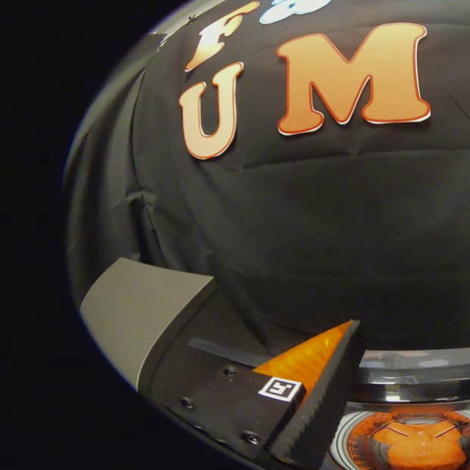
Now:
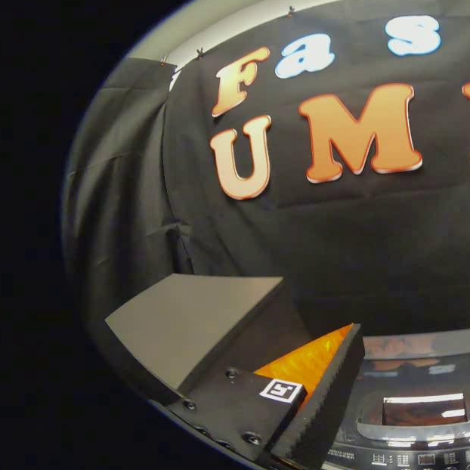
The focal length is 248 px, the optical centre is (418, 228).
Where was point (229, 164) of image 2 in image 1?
[195, 120]
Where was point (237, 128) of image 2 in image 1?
[207, 80]
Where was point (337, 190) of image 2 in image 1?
[316, 147]
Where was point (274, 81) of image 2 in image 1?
[256, 28]
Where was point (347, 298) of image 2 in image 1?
[325, 280]
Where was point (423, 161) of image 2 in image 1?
[431, 113]
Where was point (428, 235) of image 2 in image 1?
[429, 208]
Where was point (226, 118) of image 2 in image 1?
[198, 71]
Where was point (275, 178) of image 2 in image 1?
[242, 133]
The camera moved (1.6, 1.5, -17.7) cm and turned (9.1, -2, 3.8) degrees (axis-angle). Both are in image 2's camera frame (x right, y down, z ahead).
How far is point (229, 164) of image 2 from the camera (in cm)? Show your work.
In image 1: (195, 120)
Lens distortion: too large to triangulate
Depth by eye ≈ 70.6 cm
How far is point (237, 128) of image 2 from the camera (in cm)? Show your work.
In image 1: (207, 80)
Lens distortion: too large to triangulate
Depth by eye ≈ 66.5 cm
